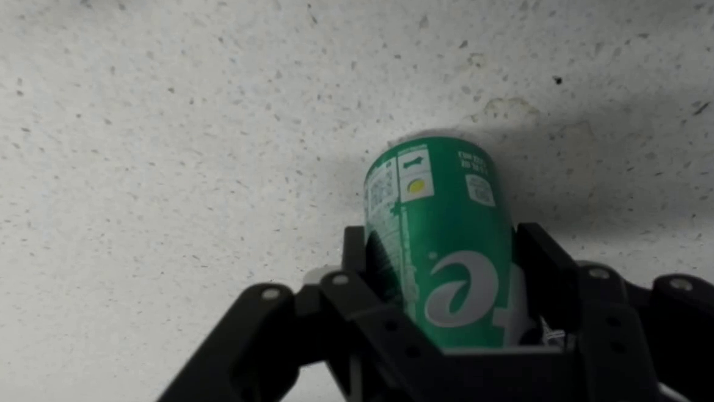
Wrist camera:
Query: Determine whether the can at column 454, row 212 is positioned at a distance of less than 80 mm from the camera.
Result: no
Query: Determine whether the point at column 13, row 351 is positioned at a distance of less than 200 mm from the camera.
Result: no
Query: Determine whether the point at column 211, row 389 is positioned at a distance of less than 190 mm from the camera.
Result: yes
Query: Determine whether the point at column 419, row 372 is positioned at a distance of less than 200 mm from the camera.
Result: yes
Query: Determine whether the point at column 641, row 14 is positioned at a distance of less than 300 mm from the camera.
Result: yes
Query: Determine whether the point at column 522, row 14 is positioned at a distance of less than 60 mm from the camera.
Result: no
